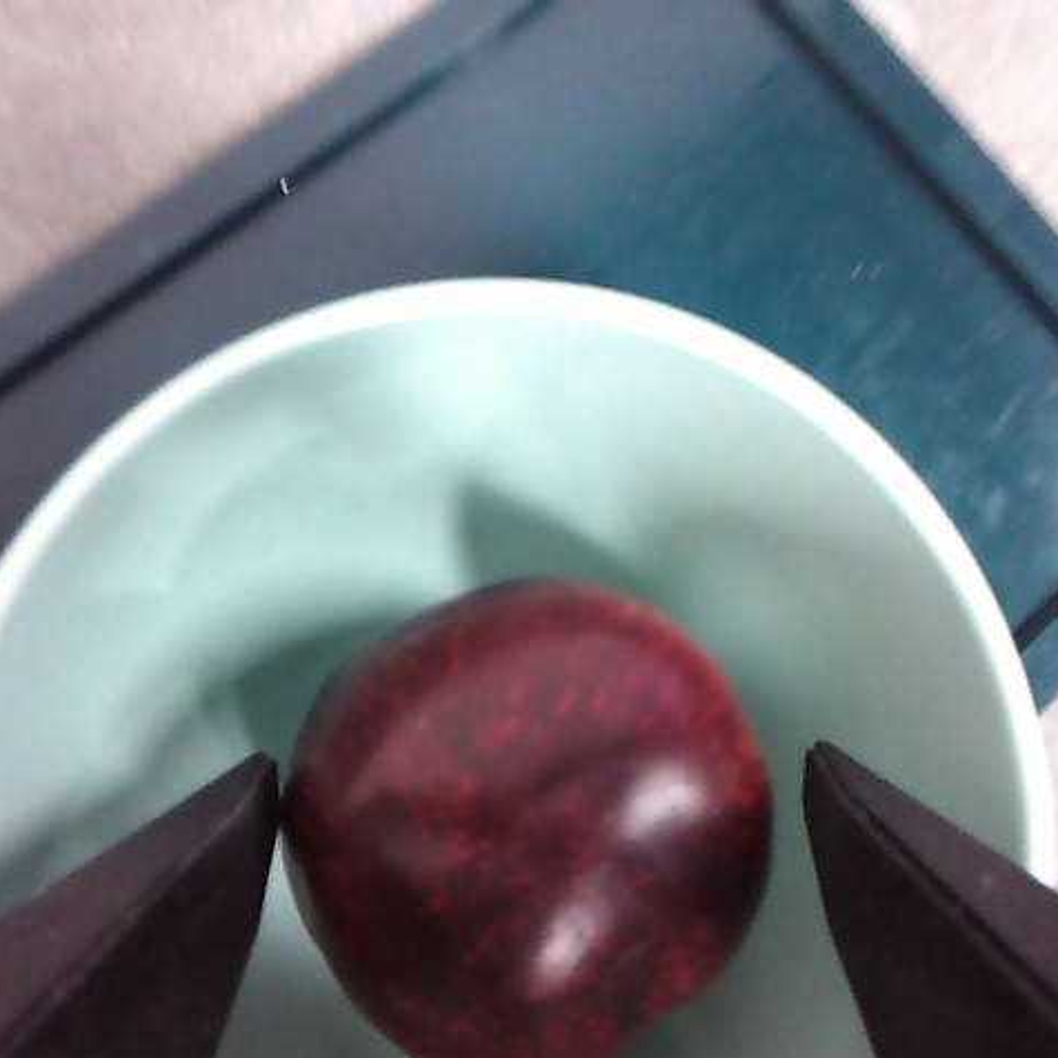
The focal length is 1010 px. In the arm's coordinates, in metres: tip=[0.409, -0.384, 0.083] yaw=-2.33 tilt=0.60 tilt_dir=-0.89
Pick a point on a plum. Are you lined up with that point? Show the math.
Plum: pixel (530, 812)
Where the gripper would land if lowered straight down: (553, 777)
Offset right in the image ~ -0.004 m
Offset up in the image ~ -0.003 m
Image right, in the arm's axes = (cos(yaw), sin(yaw)) = (cos(-2.33), sin(-2.33)) = (-0.688, -0.725)
Image up, in the arm's axes = (-sin(yaw), cos(yaw)) = (0.725, -0.688)
Move = offset right * image right + offset up * image up = -0.004 * (-0.688, -0.725) + (-0.003) * (0.725, -0.688) = (0.001, 0.005) m
Goal = tip + move = (0.409, -0.384) + (0.001, 0.005) = (0.410, -0.379) m
Distance to move = sqrt(0.001**2 + 0.005**2) = 0.005 m
Lined up (within 0.02 m)? 0.005 < 0.02, so yes
